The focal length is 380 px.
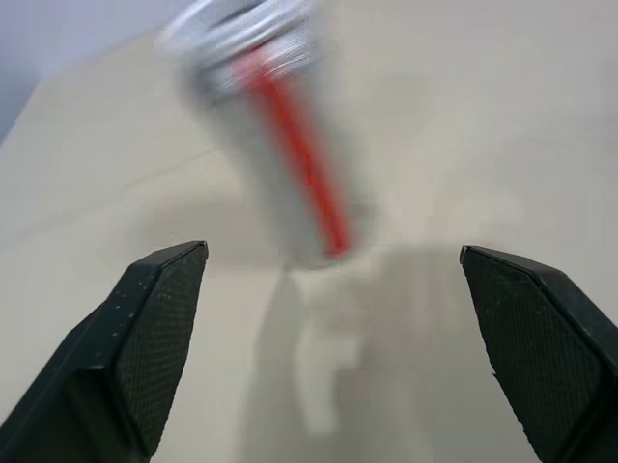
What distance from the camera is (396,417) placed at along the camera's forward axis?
0.119m

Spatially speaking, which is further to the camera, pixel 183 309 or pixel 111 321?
pixel 183 309

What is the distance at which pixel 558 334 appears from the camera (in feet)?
0.214

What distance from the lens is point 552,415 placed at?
0.217ft

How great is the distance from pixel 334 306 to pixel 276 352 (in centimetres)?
3.1

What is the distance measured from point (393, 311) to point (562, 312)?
3.52 inches

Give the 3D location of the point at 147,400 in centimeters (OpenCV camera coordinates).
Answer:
(-2.8, 2.9, 6.5)

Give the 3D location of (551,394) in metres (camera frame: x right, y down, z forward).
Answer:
(0.043, 0.029, 0.067)

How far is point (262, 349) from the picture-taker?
6.33 inches

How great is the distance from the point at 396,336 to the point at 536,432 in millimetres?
75

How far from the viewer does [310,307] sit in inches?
6.62

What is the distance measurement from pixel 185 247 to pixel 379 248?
10.3 cm

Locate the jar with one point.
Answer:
(280, 146)

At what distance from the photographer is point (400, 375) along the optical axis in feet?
0.430

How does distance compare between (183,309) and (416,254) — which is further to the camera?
(416,254)

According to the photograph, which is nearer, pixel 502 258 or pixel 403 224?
pixel 502 258

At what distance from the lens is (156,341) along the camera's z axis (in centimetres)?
6.9

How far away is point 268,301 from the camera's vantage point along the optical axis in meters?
0.177
